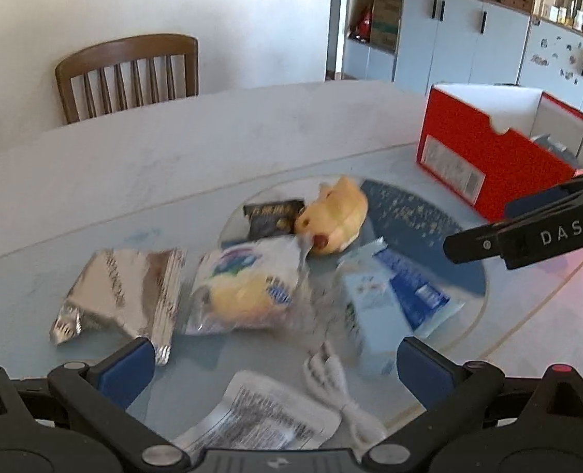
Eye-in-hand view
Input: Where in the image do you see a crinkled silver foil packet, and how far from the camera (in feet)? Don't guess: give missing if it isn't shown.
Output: 123,290, 0.8 ft
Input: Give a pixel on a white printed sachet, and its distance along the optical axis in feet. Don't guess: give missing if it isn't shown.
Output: 259,415, 0.7 ft
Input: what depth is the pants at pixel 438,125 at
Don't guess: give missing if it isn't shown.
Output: missing
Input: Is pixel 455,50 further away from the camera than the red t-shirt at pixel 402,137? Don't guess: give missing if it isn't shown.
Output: missing
